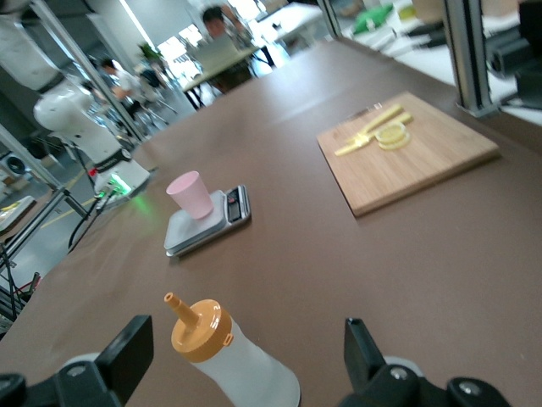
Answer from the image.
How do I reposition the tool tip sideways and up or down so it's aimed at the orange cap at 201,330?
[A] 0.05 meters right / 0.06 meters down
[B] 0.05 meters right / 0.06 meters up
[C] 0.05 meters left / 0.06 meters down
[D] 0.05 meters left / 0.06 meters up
[C] 0.05 meters left / 0.06 meters down
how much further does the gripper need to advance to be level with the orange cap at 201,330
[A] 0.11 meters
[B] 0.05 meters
[A] 0.11 meters
